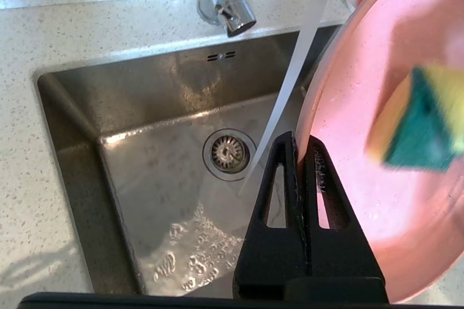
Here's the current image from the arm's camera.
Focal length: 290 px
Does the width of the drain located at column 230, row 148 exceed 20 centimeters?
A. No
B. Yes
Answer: A
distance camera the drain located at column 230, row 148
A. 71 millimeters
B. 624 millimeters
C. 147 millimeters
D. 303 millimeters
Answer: B
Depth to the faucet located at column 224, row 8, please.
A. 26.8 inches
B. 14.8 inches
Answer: B
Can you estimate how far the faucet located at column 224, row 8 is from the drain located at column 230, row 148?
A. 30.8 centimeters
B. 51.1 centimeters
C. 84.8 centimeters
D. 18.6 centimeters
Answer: A
